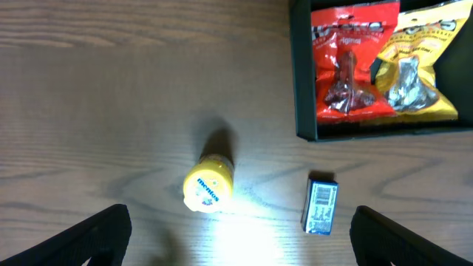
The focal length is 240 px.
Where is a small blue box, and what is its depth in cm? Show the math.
Pixel: (322, 191)
Opposite edges: (316, 234), (322, 182)
Apparent size = √((322 − 316)² + (234 − 182)²) = 52 px
True size ≈ 7.6 cm
Depth = focal length × true size ÷ apparent size = 240 × 7.6 ÷ 52 = 35.1 cm
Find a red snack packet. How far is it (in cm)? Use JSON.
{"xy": [353, 28], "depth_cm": 29.0}
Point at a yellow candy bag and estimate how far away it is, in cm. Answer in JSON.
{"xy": [429, 25], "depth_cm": 28.7}
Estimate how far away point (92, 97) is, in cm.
34.9
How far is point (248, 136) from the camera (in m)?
0.353
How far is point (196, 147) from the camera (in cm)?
35.4
